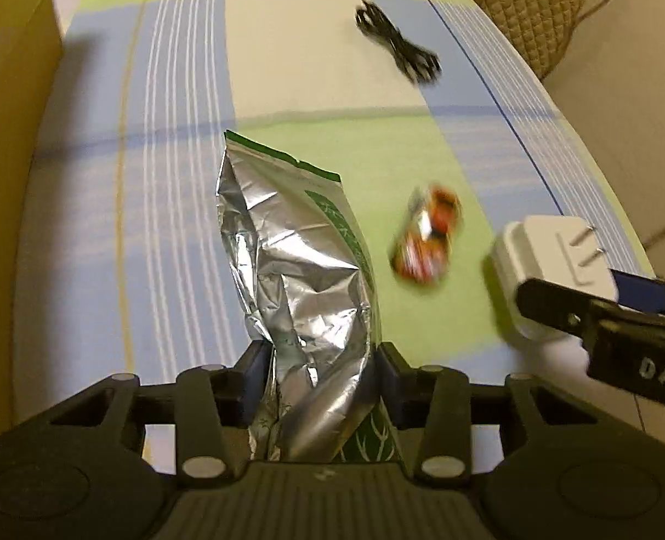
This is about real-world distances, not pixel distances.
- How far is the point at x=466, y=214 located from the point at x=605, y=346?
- about 15.2 cm
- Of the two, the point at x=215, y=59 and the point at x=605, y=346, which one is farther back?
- the point at x=215, y=59
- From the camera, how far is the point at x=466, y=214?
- about 25.5 cm
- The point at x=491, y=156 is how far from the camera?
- about 28.3 cm
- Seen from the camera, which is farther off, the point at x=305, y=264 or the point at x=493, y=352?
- the point at x=493, y=352
